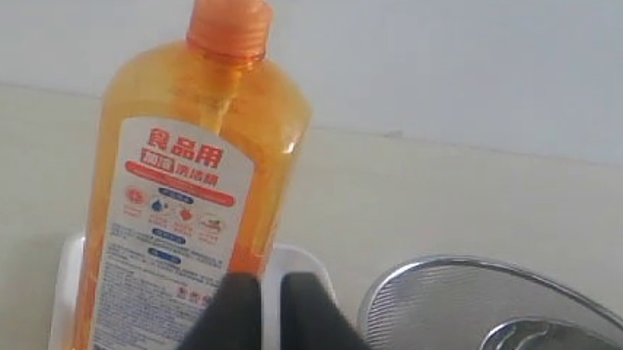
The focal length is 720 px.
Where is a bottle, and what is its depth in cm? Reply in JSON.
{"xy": [204, 121], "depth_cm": 30.4}
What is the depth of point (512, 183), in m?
0.79
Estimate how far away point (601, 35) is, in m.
0.78
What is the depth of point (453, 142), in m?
0.83
